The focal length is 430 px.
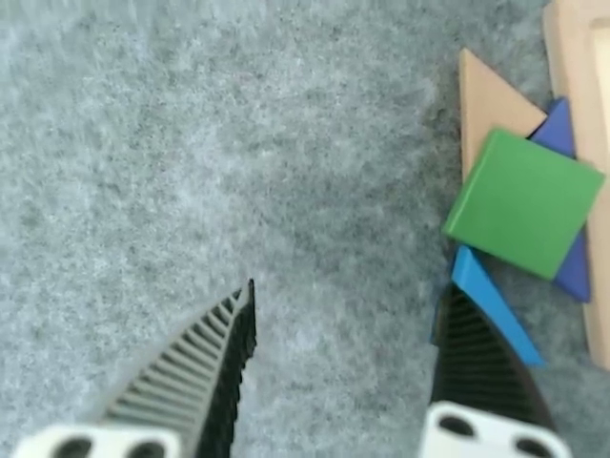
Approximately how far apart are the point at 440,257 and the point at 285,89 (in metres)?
0.077

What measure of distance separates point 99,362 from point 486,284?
5.44 inches

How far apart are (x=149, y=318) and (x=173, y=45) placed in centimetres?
9.7

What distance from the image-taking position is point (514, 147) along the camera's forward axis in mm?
128

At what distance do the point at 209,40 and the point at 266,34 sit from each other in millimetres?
20

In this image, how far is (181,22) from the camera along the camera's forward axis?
5.84 inches

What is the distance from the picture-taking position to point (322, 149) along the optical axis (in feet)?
0.483

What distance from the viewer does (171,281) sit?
0.156 metres

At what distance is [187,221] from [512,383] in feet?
0.362

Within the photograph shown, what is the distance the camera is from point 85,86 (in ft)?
0.516

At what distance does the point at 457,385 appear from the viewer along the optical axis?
0.089m

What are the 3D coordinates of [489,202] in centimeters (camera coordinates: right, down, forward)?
(5.8, -0.7, 13.0)

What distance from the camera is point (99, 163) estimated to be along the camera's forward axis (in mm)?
157

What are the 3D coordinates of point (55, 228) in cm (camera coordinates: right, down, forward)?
(-8.7, 0.1, 15.9)

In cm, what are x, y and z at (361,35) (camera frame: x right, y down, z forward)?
(2.2, -6.2, 14.3)

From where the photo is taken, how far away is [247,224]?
0.498ft

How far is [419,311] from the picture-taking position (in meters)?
0.149
